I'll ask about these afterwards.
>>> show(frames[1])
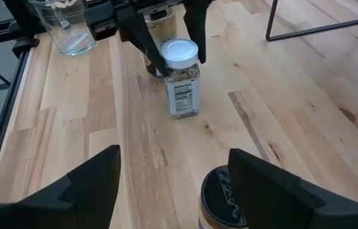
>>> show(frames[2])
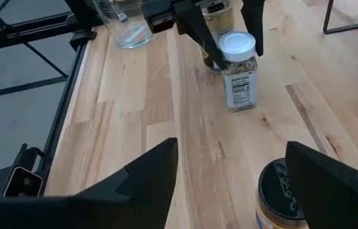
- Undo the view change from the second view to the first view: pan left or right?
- Left
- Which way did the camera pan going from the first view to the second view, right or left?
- Left
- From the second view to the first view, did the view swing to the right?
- Yes
